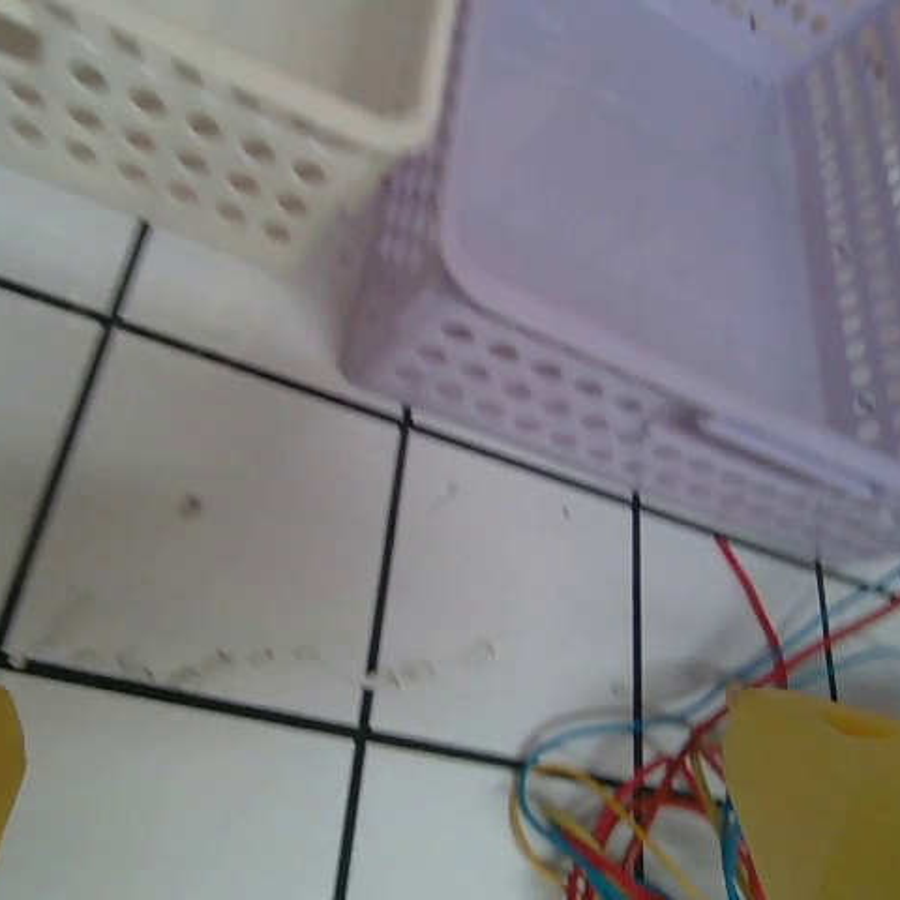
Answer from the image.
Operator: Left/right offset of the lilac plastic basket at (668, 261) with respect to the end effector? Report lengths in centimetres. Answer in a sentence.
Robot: The left/right displacement of the lilac plastic basket at (668, 261) relative to the tool tip is 13.7 centimetres right.
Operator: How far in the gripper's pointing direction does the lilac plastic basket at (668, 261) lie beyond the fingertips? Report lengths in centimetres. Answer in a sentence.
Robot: The remaining forward travel before the fingers are even with the lilac plastic basket at (668, 261) is 27.5 centimetres.
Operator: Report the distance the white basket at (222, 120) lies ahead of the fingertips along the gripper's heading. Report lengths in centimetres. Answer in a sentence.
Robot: The forward offset of the white basket at (222, 120) from the gripper's fingertips along the gripper's pointing direction is 13.6 centimetres.
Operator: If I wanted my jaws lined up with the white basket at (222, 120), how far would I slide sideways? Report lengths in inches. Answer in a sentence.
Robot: To line the gripper up with the white basket at (222, 120), it needs to move 1.5 inches left.
